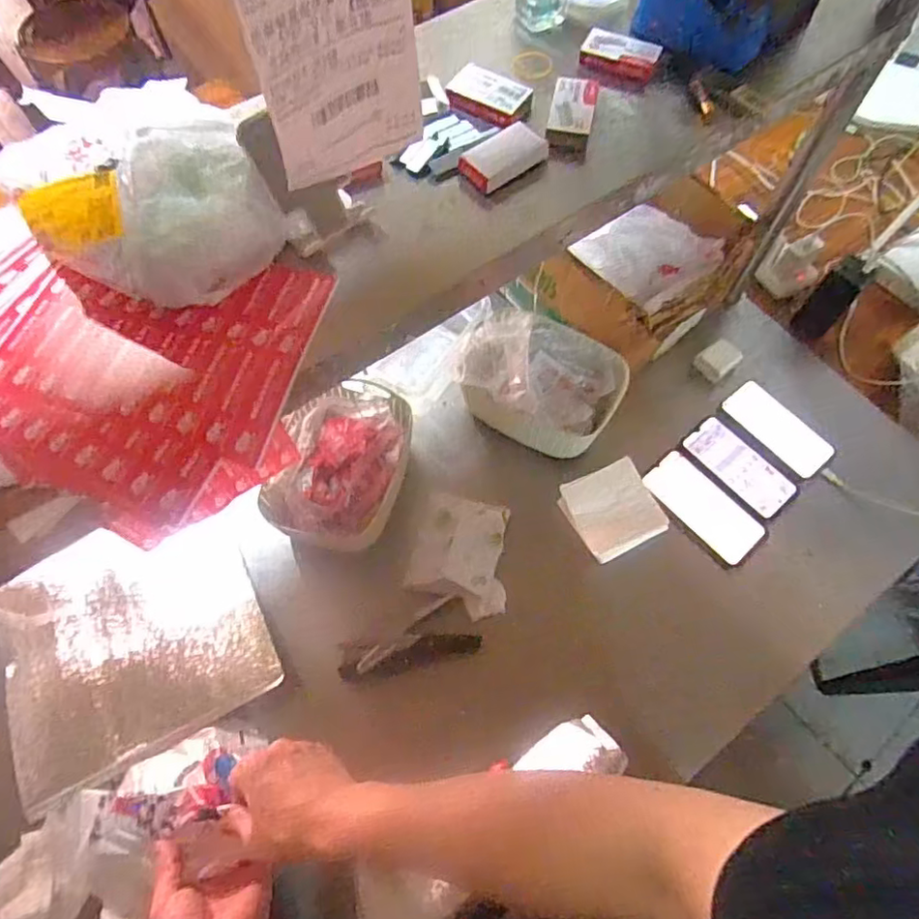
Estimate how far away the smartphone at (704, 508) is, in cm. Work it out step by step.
Opposite edges: (655, 466), (752, 552)
Actual size parallel to the image plane ≈ 17.5 cm
Size in pixels = √((752 − 655)² + (552 − 466)²) = 130 px
Focal length ≈ 620 px
Distance = focal length × actual size / size in pixels = 620 × 17.5 / 130 = 83.5 cm
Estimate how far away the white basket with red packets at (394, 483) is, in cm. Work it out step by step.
Opposite edges: (399, 394), (297, 543)
Actual size parallel to the image plane ≈ 23.2 cm
Size in pixels = √((399 − 297)² + (543 − 394)²) = 181 px
Distance = focal length × actual size / size in pixels = 620 × 23.2 / 181 = 79.5 cm
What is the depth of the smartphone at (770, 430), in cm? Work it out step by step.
Opposite edges: (734, 391), (823, 468)
Actual size parallel to the image plane ≈ 16.7 cm
Size in pixels = √((823 − 734)² + (468 − 391)²) = 118 px
Distance = focal length × actual size / size in pixels = 620 × 16.7 / 118 = 87.7 cm
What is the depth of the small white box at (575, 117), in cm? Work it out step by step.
Opposite edges: (580, 78), (563, 153)
Actual size parallel to the image plane ≈ 6.8 cm
Size in pixels = √((580 − 563)² + (153 − 78)²) = 77 px
Distance = focal length × actual size / size in pixels = 620 × 6.8 / 77 = 54.8 cm
